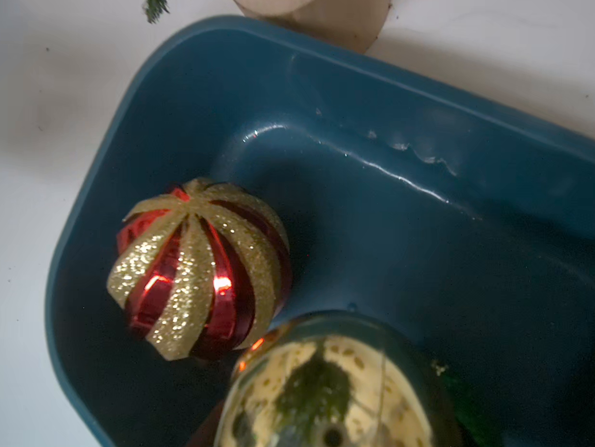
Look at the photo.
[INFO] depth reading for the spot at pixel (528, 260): 134 mm
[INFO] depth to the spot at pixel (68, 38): 293 mm
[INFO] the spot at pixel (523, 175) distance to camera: 107 mm
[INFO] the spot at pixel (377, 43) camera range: 178 mm
